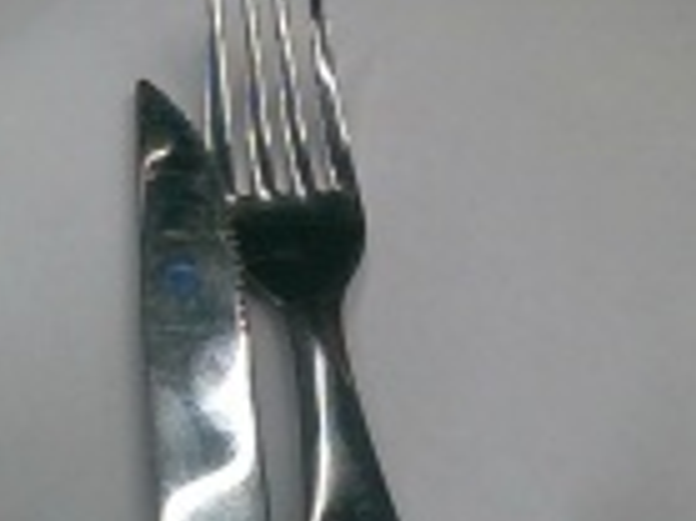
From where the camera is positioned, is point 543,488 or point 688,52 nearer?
point 543,488

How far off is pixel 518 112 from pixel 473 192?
0.024 meters

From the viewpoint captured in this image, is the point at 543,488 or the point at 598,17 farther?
the point at 598,17

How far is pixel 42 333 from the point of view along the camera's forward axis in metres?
0.157

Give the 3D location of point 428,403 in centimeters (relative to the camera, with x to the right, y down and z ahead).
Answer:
(1.2, 2.1, 15.7)

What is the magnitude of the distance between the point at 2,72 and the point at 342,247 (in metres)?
0.070

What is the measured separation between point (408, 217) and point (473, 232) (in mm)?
11

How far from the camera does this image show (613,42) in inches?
8.56

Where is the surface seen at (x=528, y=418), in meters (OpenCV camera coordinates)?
(0.026, 0.023, 0.158)

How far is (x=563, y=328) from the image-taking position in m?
0.170

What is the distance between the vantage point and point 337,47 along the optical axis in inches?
8.10

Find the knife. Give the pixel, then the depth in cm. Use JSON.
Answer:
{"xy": [197, 428], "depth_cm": 14.4}

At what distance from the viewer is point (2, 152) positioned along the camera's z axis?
17.9 centimetres

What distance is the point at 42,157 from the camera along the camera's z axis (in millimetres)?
179

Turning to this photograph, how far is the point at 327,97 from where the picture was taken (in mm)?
191

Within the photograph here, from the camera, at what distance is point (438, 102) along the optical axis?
0.200 m

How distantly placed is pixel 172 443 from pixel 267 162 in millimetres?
57

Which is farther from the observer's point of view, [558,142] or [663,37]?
[663,37]
